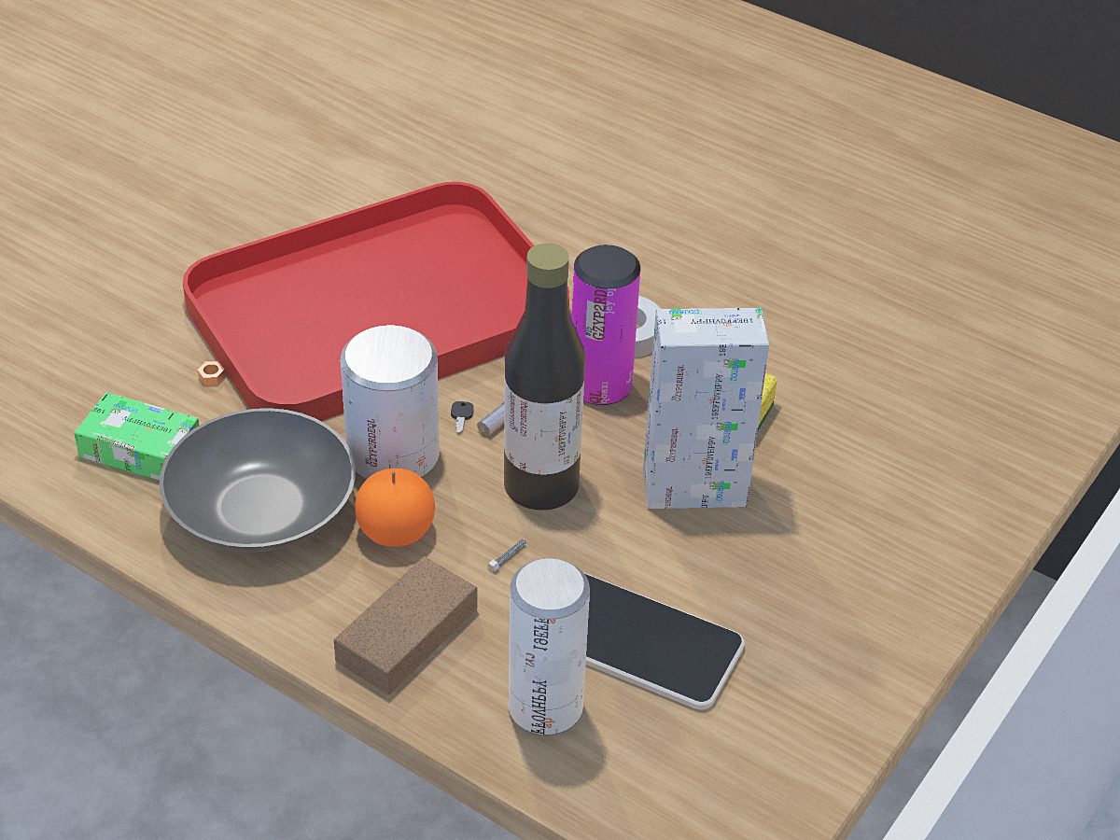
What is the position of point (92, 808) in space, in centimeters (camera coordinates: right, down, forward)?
(-48.9, 40.7, 201.0)

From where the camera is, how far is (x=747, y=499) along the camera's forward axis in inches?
59.37

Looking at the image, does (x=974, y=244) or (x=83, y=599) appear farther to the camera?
(x=83, y=599)

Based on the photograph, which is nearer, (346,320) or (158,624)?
(346,320)

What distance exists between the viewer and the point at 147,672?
7.026 ft

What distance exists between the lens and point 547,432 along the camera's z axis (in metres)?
1.447

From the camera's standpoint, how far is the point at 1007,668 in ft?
3.998

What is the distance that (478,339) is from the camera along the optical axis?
5.283ft

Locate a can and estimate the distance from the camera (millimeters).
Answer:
[391, 400], 1453 millimeters

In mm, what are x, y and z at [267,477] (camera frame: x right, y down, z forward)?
(-231, 45, 1518)

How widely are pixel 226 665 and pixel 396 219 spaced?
2.108ft

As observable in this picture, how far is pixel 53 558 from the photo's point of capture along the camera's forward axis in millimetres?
2260

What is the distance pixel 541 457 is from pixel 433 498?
0.088 meters

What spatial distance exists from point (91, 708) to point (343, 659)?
0.818 meters

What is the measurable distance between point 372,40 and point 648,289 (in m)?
0.476

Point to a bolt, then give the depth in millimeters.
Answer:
(506, 555), 1463 millimeters

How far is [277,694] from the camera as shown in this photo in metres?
2.124

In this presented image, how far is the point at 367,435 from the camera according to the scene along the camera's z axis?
1483 millimetres

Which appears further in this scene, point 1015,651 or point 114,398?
point 114,398
